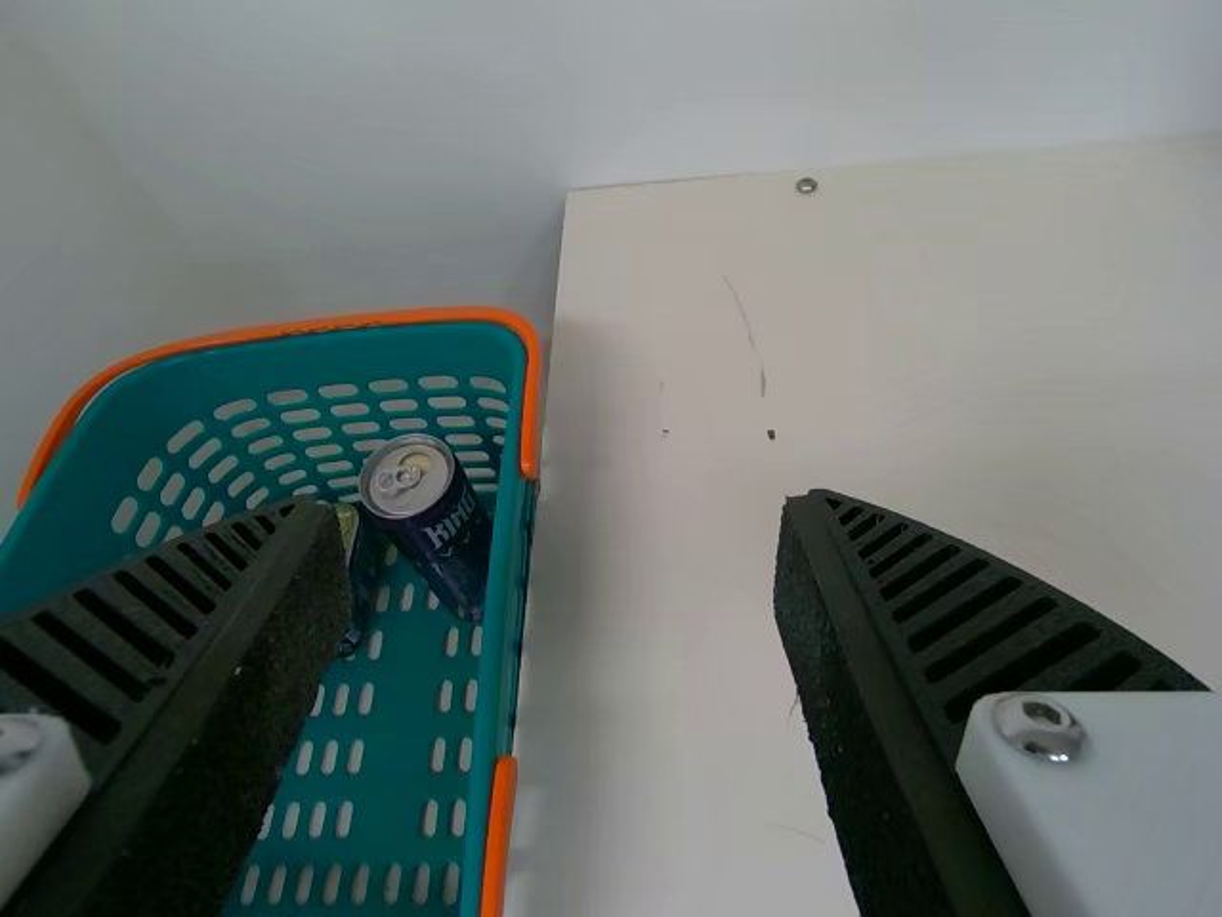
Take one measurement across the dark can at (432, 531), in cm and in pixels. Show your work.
True size ≈ 5.2 cm
Edges: (405, 555), (474, 495)
Size in the image = √((474 − 405)² + (555 − 495)²) = 91 px
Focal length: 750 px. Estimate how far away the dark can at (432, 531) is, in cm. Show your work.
Depth = focal length × true size / size in the image = 750 × 5.2 / 91 = 42.9 cm
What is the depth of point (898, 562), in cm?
10.0
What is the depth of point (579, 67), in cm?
46.9
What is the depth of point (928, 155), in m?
0.509
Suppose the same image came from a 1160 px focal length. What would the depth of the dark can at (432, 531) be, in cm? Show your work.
Depth = focal length × true size / size in the image = 1160 × 5.2 / 91 = 66.3 cm
